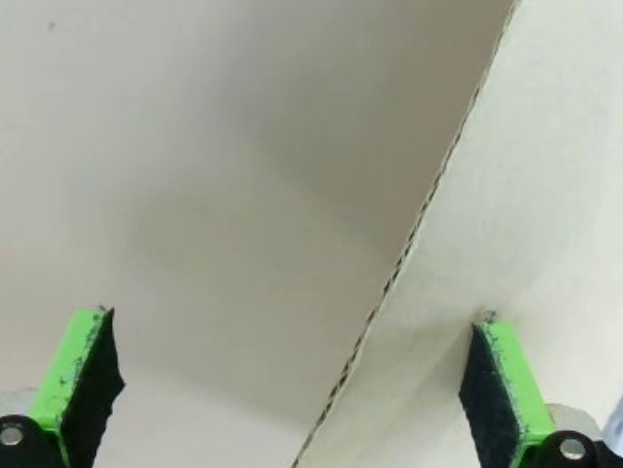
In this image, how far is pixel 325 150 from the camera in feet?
0.917

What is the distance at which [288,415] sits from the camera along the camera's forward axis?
30.8 cm

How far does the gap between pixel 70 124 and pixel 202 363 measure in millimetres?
127

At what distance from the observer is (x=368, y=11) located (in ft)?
0.873

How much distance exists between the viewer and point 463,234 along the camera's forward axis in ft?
0.450

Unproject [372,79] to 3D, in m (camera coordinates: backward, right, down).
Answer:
(-0.273, 0.027, -0.066)

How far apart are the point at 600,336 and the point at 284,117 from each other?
0.160 m

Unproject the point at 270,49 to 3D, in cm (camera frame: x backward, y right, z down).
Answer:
(-26.8, -1.7, -7.8)

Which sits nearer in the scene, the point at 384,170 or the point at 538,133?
the point at 538,133

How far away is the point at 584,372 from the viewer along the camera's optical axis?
6.95 inches

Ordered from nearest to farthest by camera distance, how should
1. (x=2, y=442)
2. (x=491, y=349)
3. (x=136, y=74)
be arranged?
(x=2, y=442) → (x=491, y=349) → (x=136, y=74)

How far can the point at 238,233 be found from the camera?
0.938 ft

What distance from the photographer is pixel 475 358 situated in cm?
14.4

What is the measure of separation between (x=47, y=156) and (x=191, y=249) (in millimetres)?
78

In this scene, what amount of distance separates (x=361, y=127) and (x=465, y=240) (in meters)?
0.148

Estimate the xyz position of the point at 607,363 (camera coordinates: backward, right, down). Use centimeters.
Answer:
(-18.1, 9.0, 4.0)

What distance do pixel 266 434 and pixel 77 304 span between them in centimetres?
11.2

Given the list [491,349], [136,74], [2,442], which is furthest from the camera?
[136,74]

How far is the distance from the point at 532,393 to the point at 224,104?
7.63 inches

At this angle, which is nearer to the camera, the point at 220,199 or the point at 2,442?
the point at 2,442

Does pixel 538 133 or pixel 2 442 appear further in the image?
pixel 538 133

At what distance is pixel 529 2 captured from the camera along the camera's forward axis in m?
0.125

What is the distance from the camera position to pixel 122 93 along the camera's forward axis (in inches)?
10.56
